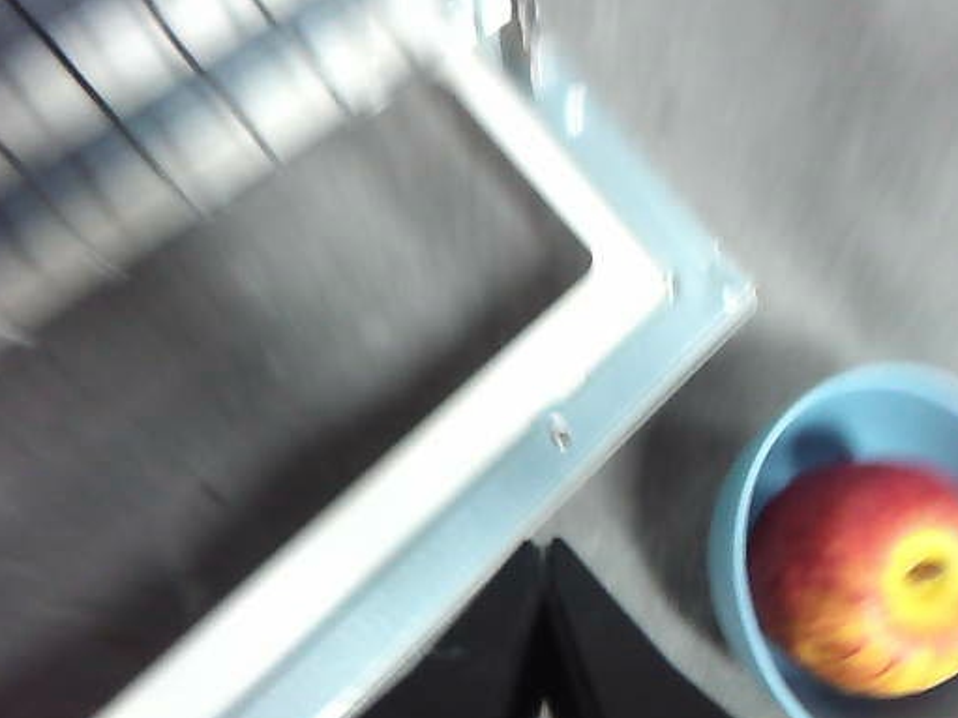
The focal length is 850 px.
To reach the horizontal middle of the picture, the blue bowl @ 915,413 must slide left.
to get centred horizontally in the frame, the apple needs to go left.
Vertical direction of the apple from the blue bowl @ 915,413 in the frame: down
